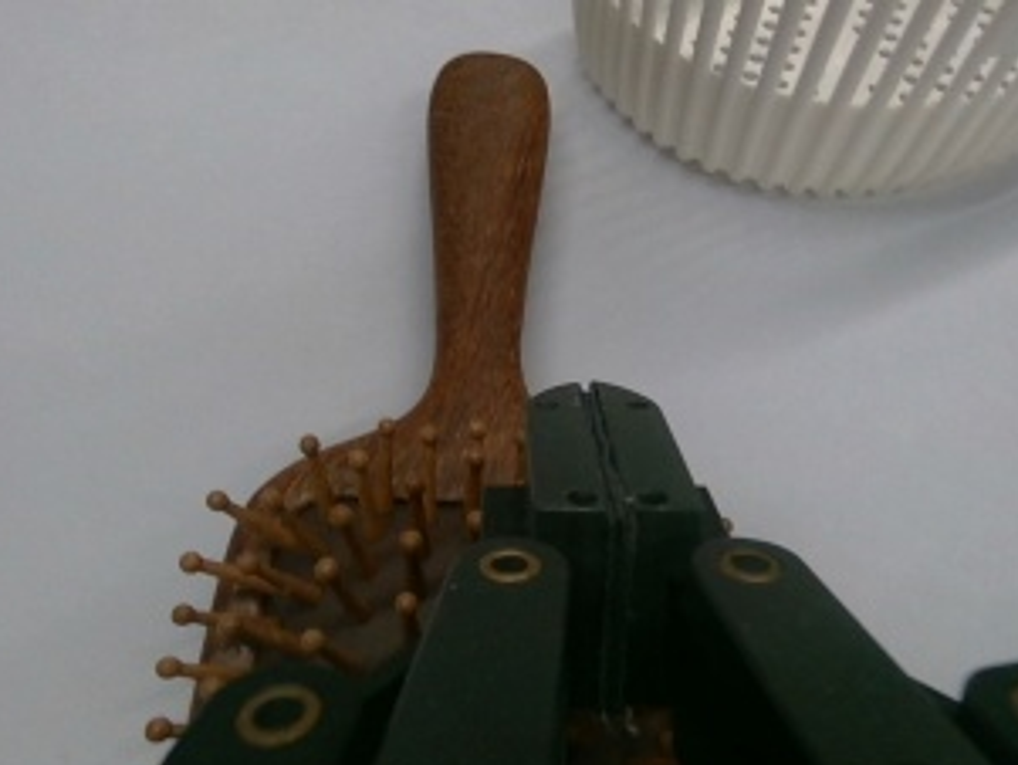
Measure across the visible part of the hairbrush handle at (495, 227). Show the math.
Actual size ≈ 2.2 cm
Endpoints: (433, 227), (531, 228)
Apparent size = sqrt((531 - 433)^2 + (228 - 227)^2) = 98 px
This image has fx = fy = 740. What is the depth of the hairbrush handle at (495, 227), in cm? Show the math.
Depth = focal length * actual size / apparent size = 740 * 2.2 / 98 = 16.6 cm
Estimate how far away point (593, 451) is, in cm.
9.0
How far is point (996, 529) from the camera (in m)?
0.143
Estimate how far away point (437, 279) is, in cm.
15.8
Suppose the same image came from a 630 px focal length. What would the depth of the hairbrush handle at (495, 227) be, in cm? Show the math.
Depth = focal length * actual size / apparent size = 630 * 2.2 / 98 = 14.1 cm
